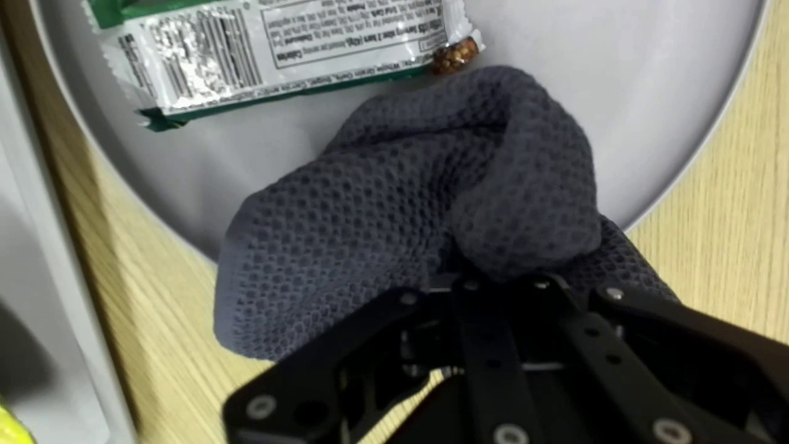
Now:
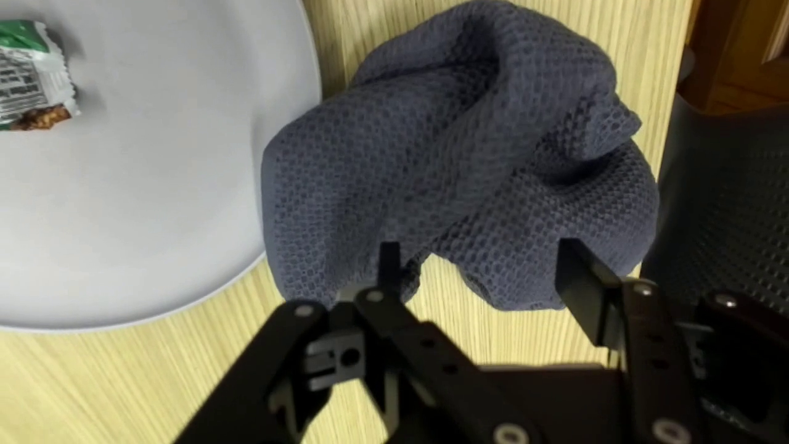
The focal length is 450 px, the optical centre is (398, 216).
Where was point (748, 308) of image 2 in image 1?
on the gripper
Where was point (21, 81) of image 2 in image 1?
[435, 13]
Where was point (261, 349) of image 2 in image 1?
on the gripper
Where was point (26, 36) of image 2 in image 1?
out of view
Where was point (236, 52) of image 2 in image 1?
out of view
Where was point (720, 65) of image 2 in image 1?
out of view
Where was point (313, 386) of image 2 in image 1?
on the gripper
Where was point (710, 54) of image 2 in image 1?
out of view
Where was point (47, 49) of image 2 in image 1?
out of view
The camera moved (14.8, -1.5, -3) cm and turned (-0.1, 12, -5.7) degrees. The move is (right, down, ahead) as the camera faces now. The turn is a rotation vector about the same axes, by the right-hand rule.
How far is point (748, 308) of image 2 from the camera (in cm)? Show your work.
In image 1: it moves with the camera, so can't triangulate
Depth by eye ≈ 11.2 cm
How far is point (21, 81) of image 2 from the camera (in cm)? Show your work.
In image 1: (435, 13)
Lens distortion: small
With the camera's turn undone = (435, 13) rotated by (0.1, -12, 5.7) degrees = (361, 12)
Shift in x = 361 - 21 = 340 px
Pixels from centre = 361 - 398 = -37 px
Depth = (focal length × move right - pixels from centre × move ahead) / shift = (450 × 14.8 - (-37) × (-3)) / 340 = (6660 - 111) / 340 = 6549 / 340 = 19.3 cm
